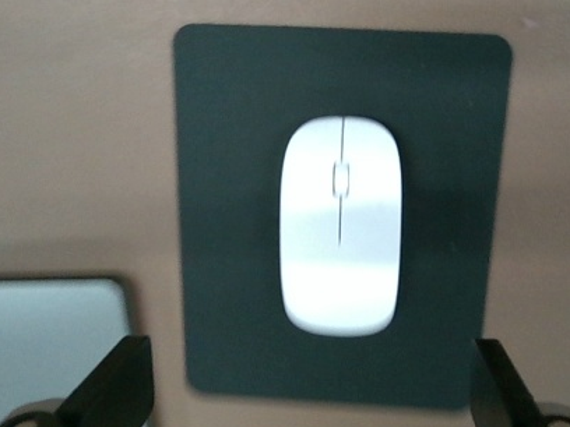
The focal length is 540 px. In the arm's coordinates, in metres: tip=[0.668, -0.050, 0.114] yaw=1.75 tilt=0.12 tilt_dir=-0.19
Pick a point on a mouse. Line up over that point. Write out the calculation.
Mouse: pixel (342, 180)
Going straight down, the gripper lands at: (333, 247)
Offset right in the image ≈ 0.005 m
Offset up in the image ≈ 0.033 m
Image right, in the arm's axes = (cos(yaw), sin(yaw)) = (cos(1.75), sin(1.75)) = (-0.178, 0.984)
Image up, in the arm's axes = (-sin(yaw), cos(yaw)) = (-0.984, -0.178)
Move = offset right * image right + offset up * image up = 0.005 * (-0.178, 0.984) + 0.033 * (-0.984, -0.178) = (-0.033, -0.001) m
Target = tip + move = (0.668, -0.050) + (-0.033, -0.001) = (0.635, -0.051) m
Distance to move = sqrt((-0.033)^2 + (-0.001)^2) = 0.033 m
Already lined up (within 0.02 m)? 0.033 >= 0.02, so no
